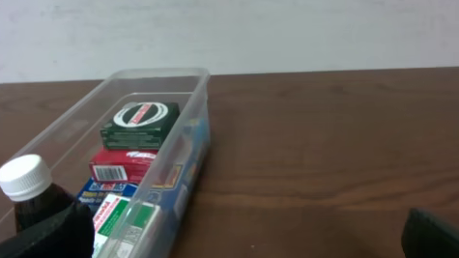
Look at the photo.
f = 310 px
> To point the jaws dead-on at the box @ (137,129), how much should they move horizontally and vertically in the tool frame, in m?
In the gripper's frame, pointing the fingers straight at the box @ (137,129) calls for a shift of 0.105 metres to the left and 0.063 metres down.
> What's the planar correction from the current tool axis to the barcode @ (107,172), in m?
It's 0.138 metres to the left and 0.106 metres down.
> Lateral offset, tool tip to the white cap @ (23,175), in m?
0.152 metres to the left, more or less.
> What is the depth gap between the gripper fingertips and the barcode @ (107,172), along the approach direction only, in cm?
Something like 18.4 centimetres.
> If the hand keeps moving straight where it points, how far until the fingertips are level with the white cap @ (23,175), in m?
The white cap @ (23,175): 0.102 metres.
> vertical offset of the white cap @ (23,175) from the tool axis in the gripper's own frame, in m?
It's 0.053 metres down in the gripper's frame.
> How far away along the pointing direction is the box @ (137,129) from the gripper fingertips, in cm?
The box @ (137,129): 19.3 centimetres.
